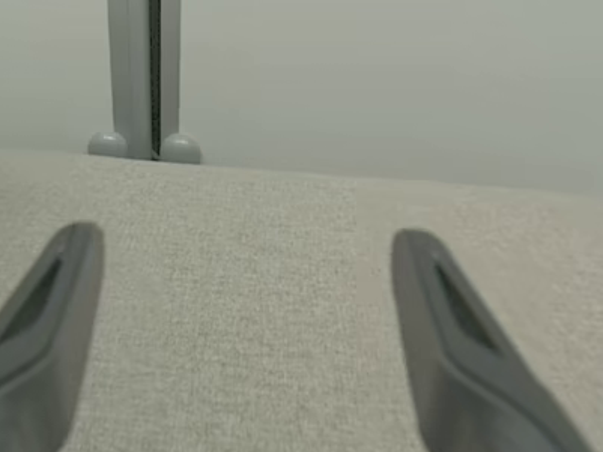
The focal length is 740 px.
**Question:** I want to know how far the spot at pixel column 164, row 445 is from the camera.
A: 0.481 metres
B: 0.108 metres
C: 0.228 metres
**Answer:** C

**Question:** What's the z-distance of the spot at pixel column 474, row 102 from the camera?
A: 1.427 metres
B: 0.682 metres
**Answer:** B

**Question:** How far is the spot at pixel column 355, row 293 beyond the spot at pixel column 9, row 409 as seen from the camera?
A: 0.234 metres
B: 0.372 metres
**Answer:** A

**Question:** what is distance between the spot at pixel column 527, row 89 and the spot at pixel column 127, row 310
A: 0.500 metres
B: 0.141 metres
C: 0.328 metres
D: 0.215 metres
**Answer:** A

